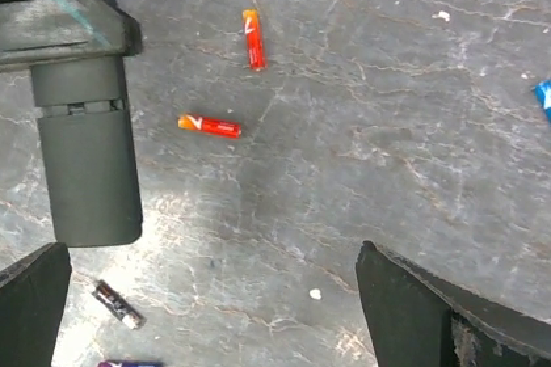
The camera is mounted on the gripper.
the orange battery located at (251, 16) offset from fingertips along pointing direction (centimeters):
23.7
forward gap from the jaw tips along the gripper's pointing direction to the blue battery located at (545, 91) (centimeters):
16.4
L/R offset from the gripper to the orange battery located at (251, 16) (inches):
right 1.1
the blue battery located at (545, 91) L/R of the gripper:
right
